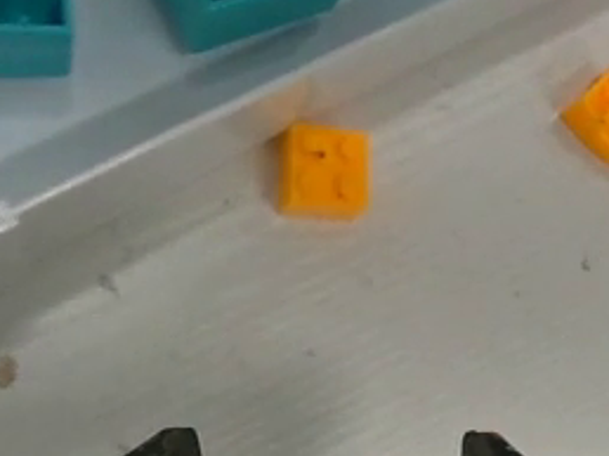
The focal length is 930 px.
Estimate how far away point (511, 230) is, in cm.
20.2
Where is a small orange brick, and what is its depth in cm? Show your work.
Pixel: (322, 168)
Endpoints: (282, 168), (369, 174)
Span in the image = √((369 − 282)² + (174 − 168)²) = 87 px
Real span ≈ 1.7 cm
Depth = focal length × real span ÷ span in the image = 930 × 1.7 ÷ 87 = 18.2 cm
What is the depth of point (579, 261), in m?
0.207
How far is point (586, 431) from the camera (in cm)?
20.4
